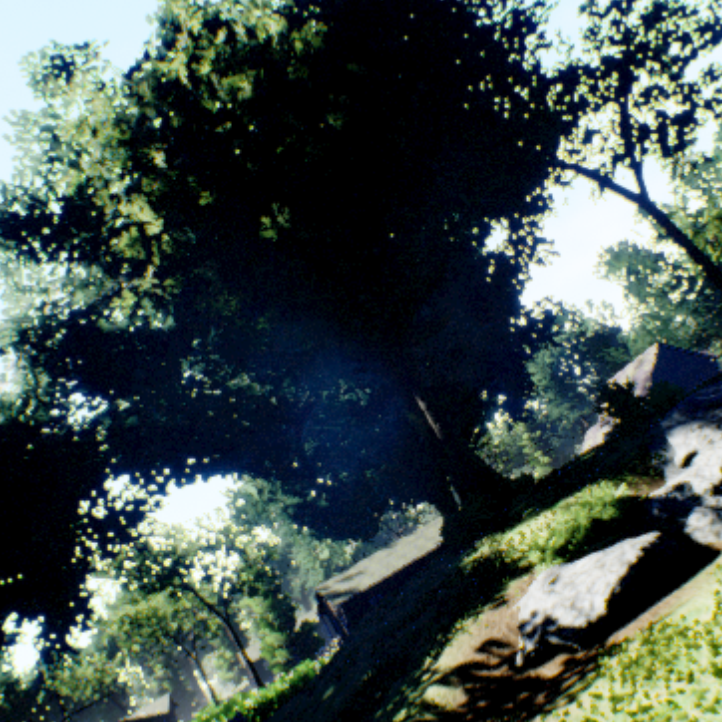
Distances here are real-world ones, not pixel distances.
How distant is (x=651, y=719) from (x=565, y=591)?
234 inches

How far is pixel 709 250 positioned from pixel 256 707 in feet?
185

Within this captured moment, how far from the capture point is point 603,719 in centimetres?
814

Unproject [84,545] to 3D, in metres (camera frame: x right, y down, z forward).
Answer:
(-14.62, 9.92, 35.12)

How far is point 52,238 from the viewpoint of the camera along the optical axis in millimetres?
30570

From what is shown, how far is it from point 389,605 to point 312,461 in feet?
63.5

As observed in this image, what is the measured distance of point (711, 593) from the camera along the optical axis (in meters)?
10.4

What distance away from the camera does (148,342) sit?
30.0 metres

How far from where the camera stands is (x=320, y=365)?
2840 centimetres

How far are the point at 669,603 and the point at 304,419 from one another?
72.6 ft

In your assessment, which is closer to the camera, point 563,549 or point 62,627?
point 563,549

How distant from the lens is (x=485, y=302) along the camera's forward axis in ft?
139

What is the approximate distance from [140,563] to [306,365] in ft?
143

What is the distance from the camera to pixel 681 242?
2605cm

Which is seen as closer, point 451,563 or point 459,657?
point 459,657

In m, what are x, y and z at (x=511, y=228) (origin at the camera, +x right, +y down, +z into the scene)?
(9.23, -7.98, 38.19)

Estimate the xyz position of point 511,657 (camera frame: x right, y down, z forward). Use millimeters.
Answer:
(3126, 6087, 12783)

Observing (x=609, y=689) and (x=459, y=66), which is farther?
(x=459, y=66)

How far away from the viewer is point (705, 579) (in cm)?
1154

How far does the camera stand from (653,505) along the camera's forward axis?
14391mm

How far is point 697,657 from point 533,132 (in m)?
25.9

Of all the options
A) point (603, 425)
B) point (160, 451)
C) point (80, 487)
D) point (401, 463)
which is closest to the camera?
point (160, 451)

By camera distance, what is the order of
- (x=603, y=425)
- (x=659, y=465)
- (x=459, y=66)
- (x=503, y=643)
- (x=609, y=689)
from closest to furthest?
(x=609, y=689) → (x=503, y=643) → (x=659, y=465) → (x=459, y=66) → (x=603, y=425)
